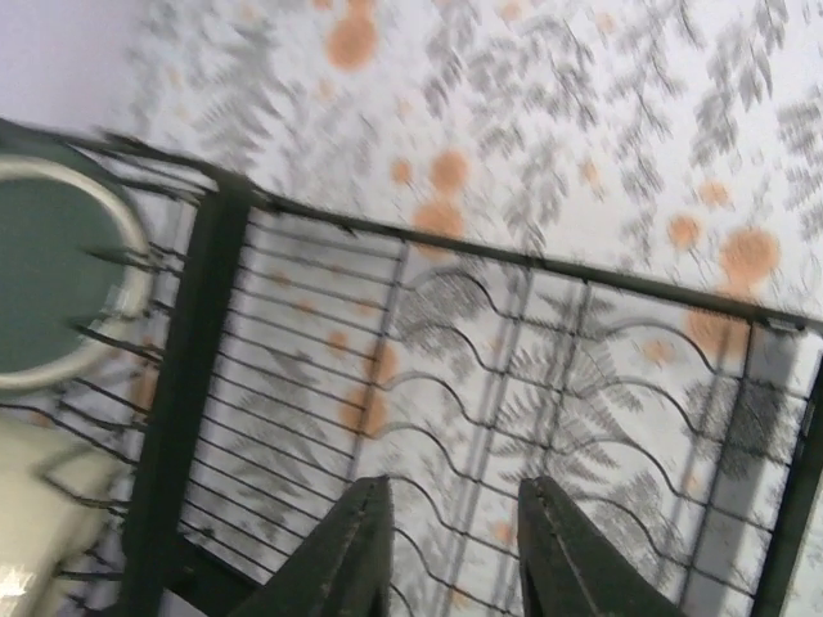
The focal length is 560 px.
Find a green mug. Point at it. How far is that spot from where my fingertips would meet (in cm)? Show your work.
Where the fingertips would meet: at (454, 508), depth ≈ 9.5 cm
Green mug: at (10, 205), depth ≈ 16.1 cm
Ahead = object depth − fingertip depth = 16.1 − 9.5 = 6.6 cm
Right of the fingertips ≈ -12.9 cm
Down from the fingertips ≈ -6.4 cm
Straight-line distance = √(ahead² + right² + down²) = √(6.6² + (-12.9)² + (-6.4)²) = 15.8 cm
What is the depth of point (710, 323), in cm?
32.3
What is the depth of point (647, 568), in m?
0.330
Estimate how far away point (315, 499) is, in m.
0.427
